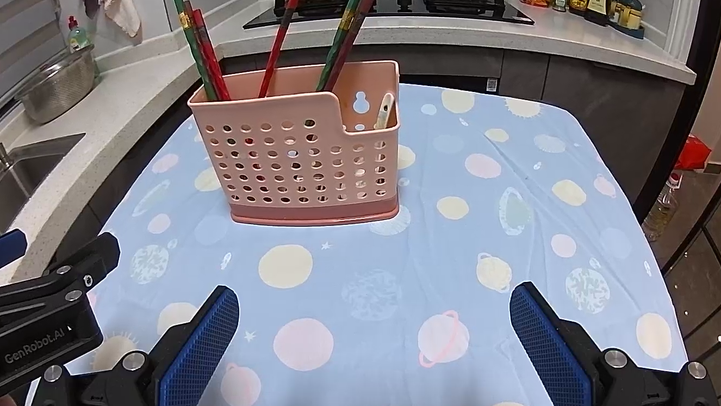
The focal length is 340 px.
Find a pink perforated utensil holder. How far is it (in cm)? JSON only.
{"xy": [296, 155], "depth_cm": 28.6}
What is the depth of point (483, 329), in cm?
24.9
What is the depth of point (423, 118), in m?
0.477
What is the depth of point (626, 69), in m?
0.651
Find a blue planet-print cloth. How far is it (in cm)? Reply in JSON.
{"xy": [374, 398], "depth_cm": 21.4}
